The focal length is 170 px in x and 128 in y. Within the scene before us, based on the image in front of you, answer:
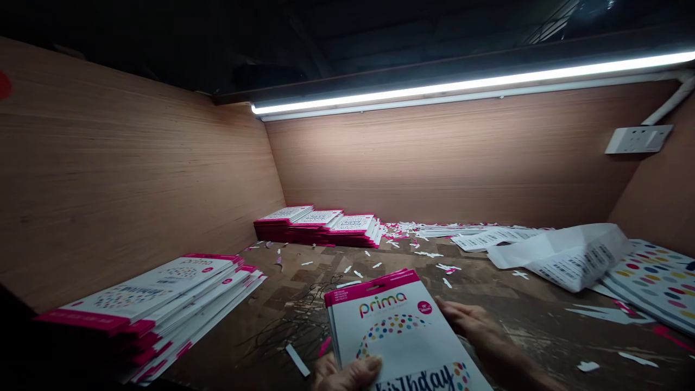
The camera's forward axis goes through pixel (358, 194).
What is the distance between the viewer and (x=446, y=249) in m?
0.527

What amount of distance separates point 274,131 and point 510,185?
91.8 cm

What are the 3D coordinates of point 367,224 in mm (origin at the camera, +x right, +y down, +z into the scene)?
(33, 140, 603)

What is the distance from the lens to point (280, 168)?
0.723 metres

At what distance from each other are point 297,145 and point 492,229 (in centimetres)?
81.0

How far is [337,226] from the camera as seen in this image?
2.042ft

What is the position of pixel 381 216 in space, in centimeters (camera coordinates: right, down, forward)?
(10.0, 12.2, 73.3)

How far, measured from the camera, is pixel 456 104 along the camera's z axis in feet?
1.697

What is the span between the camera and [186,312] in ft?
0.961

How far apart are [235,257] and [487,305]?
55.3cm

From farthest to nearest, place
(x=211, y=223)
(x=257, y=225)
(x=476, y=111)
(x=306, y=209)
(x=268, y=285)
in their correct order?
(x=306, y=209) > (x=257, y=225) > (x=476, y=111) > (x=211, y=223) > (x=268, y=285)

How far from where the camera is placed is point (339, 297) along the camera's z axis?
24.8cm

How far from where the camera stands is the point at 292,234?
0.601 metres

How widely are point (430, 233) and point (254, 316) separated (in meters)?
0.563

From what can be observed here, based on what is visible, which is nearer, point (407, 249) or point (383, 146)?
point (407, 249)

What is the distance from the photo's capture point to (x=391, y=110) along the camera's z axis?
55.5 cm

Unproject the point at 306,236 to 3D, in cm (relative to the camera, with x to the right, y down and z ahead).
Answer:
(-17.8, 19.1, 58.8)

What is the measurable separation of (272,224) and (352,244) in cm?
30.2

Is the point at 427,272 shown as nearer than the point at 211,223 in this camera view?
Yes

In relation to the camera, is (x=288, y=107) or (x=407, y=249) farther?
(x=407, y=249)

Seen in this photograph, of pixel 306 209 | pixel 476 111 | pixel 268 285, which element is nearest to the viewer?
pixel 268 285

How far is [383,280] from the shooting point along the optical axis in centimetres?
26.9

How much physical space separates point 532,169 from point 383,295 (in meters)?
0.722
